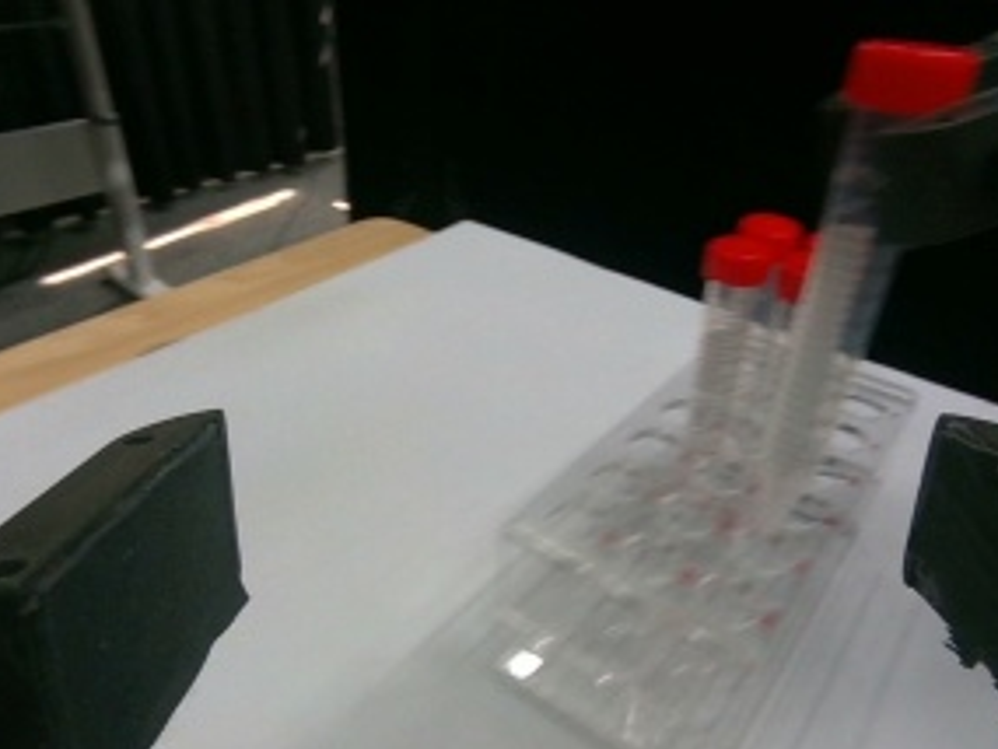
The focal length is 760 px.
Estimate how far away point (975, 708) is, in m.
0.259
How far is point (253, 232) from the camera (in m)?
2.049
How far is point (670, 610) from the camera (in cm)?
19.6
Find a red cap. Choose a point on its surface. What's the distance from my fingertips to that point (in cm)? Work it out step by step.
Where the fingertips would meet: at (565, 471), depth ≈ 11.4 cm
Red cap: at (912, 78), depth ≈ 14.6 cm
Forward = object depth - fingertip depth = 14.6 - 11.4 = 3.2 cm
Right of the fingertips ≈ 7.0 cm
Down from the fingertips ≈ -7.4 cm
Straight-line distance = √(forward² + right² + down²) = √(3.2² + 7.0² + (-7.4)²) = 10.7 cm
